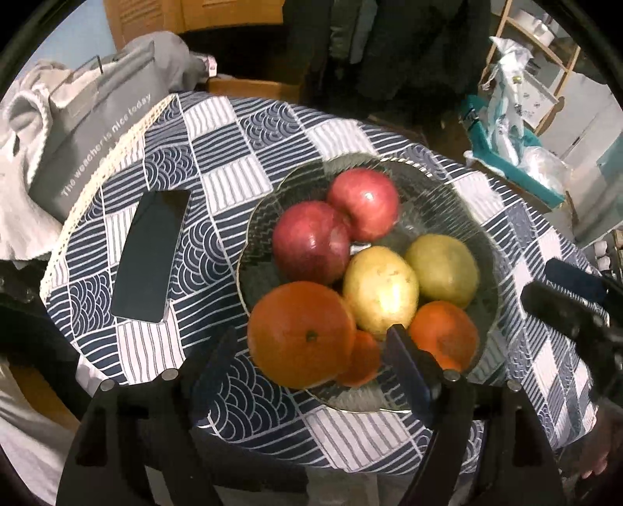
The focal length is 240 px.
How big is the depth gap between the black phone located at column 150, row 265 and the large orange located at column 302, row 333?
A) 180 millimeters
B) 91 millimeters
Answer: B) 91 millimeters
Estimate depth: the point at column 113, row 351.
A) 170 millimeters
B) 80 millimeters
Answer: A) 170 millimeters
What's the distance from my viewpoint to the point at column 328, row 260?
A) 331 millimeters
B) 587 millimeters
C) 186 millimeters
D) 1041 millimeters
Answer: C) 186 millimeters
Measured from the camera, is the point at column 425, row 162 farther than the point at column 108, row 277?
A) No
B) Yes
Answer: B) Yes
